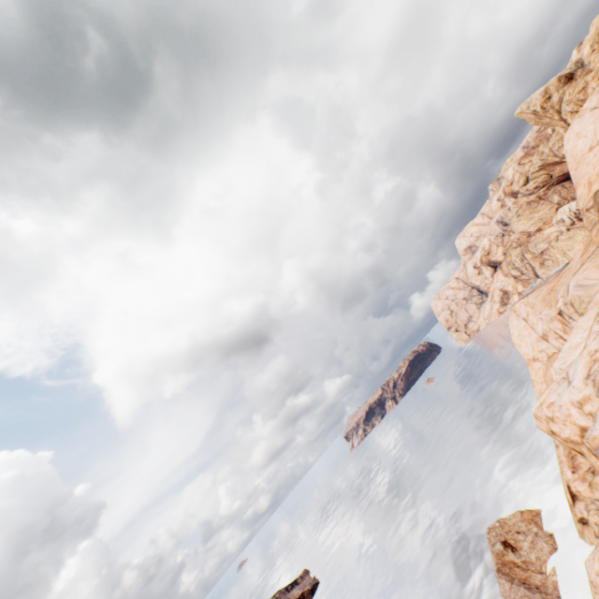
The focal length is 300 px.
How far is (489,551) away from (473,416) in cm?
4344

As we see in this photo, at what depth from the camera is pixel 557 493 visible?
38875 millimetres

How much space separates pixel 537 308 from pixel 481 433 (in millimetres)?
51894

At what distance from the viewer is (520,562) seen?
115 feet

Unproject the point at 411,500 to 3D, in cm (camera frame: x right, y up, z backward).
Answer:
(2770, -4973, -7419)

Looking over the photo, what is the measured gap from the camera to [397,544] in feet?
211

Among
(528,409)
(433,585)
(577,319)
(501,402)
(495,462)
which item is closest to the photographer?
(577,319)

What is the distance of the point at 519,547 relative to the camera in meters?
36.6

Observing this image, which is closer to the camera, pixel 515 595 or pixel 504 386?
pixel 515 595

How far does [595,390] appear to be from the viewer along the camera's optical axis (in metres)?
11.8

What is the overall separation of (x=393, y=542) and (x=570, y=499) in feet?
154

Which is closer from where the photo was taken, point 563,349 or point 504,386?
point 563,349

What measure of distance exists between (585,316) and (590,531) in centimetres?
2638

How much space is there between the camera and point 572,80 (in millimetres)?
78875

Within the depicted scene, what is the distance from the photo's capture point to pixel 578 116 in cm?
2784

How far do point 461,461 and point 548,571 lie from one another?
119ft

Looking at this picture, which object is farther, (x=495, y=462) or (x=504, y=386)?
(x=504, y=386)

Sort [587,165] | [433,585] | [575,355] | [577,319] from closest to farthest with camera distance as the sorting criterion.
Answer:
[575,355], [577,319], [587,165], [433,585]

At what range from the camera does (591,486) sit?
31172mm

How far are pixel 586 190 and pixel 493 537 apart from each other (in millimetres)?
43862

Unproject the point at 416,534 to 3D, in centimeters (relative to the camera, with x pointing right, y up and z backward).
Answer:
(2362, -4733, -6022)

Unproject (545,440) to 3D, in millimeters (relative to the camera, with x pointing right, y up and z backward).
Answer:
(39785, -22810, -48500)

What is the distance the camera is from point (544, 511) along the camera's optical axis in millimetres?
38562
